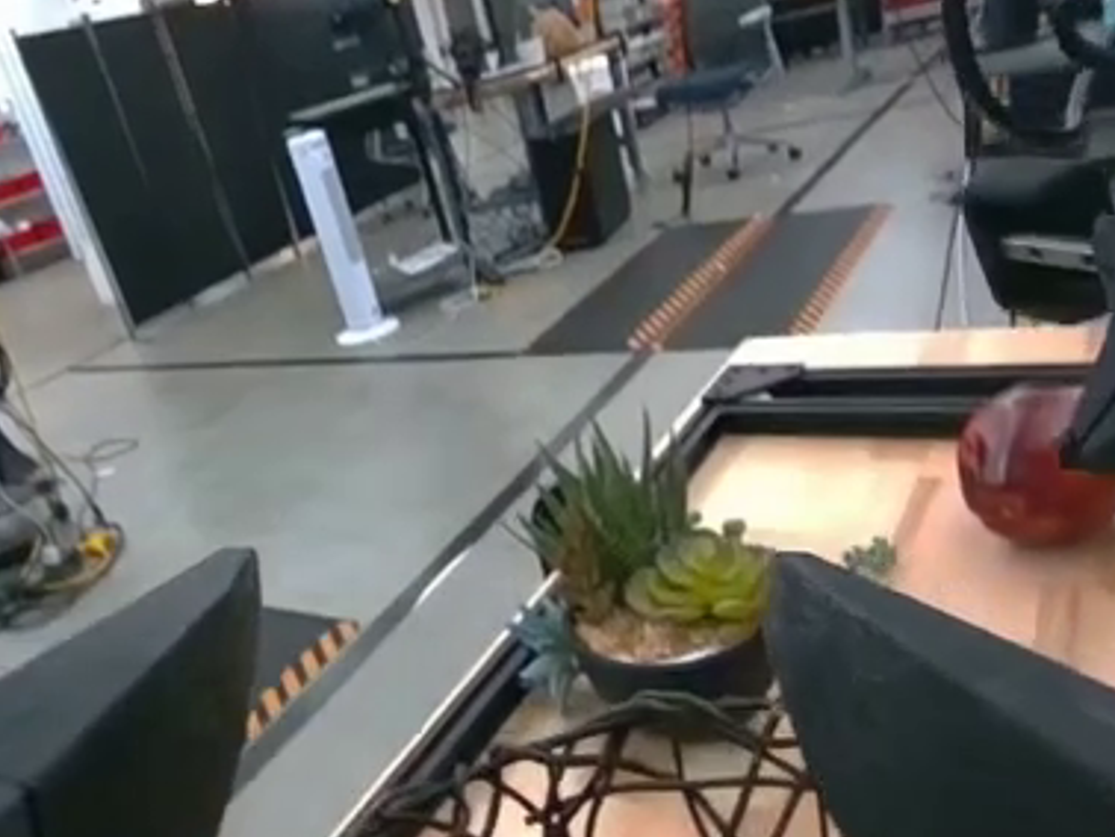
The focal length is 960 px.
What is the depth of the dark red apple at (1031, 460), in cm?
46.3
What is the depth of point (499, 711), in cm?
47.1
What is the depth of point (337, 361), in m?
4.101
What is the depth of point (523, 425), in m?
2.978
